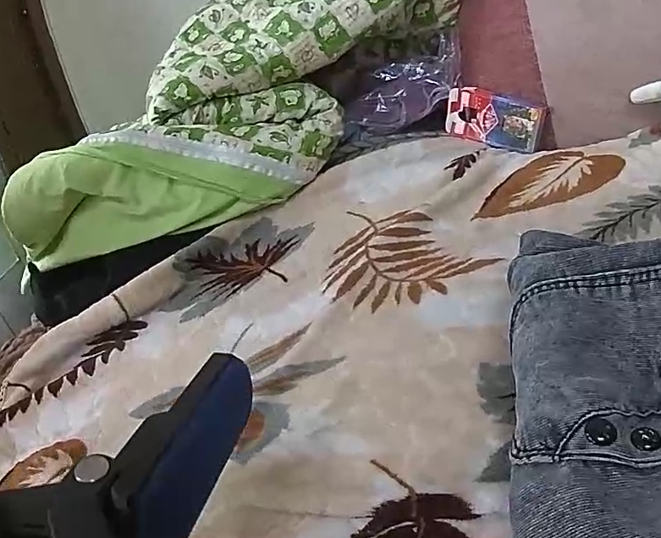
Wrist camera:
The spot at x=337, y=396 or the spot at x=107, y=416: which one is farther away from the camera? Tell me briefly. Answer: The spot at x=107, y=416.
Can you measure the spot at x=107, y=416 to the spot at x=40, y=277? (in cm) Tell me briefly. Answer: It comes to 24.3 centimeters.
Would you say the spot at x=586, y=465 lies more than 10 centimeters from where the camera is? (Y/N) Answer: Y
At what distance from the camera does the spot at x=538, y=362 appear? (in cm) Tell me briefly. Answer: Depth: 22.6 centimeters.
